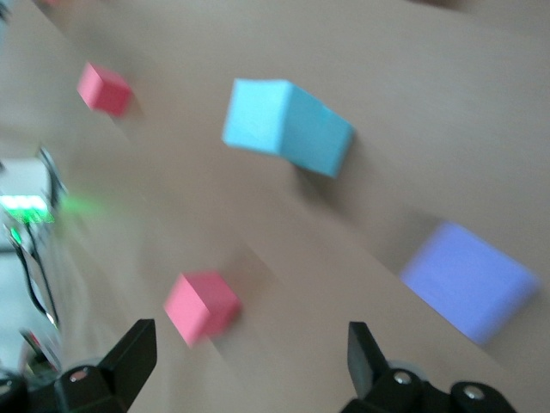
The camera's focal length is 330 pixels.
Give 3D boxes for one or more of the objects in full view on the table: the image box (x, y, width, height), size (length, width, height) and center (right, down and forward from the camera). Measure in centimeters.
light blue block: [223, 79, 130, 98]; [6.2, 5.8, 12.5]; [1.9, -7.4, 33.2] cm
pink cube: [164, 271, 77, 76]; [7.2, 5.1, 7.5]; [-8.3, 12.2, 41.9] cm

